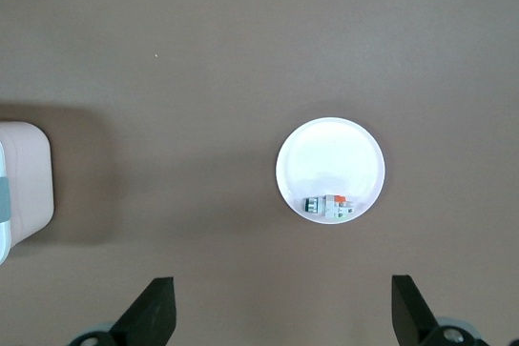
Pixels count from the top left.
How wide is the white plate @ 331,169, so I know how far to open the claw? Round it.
19 centimeters
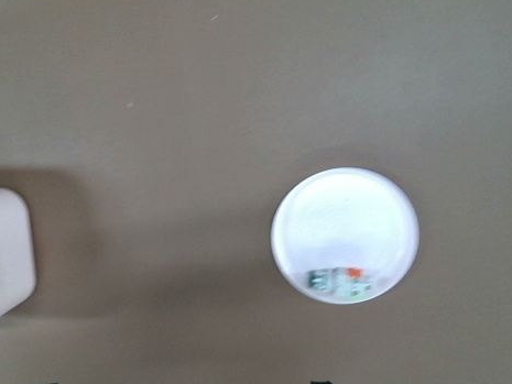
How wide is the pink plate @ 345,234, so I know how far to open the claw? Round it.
19 centimeters
